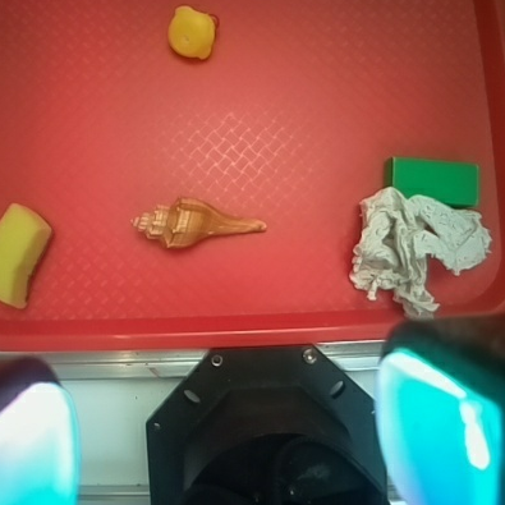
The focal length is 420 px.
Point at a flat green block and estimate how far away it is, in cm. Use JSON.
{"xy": [430, 182], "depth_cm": 28.3}
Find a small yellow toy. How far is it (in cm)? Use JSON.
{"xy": [193, 33], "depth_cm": 28.4}
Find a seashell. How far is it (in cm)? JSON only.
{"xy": [189, 225], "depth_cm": 27.0}
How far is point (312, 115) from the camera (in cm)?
30.0
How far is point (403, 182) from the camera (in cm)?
28.2
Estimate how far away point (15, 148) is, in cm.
29.5
